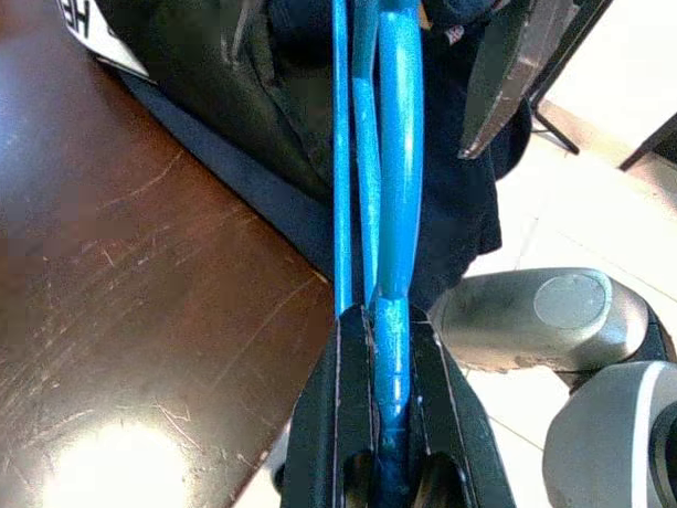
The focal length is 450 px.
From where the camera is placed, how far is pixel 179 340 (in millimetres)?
210

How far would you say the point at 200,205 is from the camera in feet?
0.81

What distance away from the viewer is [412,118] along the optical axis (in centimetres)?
6.8

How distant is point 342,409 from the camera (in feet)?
0.23

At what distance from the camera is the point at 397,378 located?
0.08 meters

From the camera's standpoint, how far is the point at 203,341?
0.696ft

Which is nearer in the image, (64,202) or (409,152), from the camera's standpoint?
(409,152)

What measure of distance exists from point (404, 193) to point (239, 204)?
0.19m

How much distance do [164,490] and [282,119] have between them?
18.0 cm

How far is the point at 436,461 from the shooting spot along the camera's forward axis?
0.216ft

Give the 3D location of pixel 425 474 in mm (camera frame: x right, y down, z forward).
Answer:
(13, 33, 66)

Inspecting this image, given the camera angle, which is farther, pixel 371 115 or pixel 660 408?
pixel 660 408

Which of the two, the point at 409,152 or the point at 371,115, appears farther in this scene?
the point at 371,115

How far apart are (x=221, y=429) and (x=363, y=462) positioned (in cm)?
14.8

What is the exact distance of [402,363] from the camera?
0.08 metres

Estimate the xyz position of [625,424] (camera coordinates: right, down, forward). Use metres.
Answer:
(0.151, 0.090, 0.231)

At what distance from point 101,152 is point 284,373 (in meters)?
0.16

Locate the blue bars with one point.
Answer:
[377, 190]
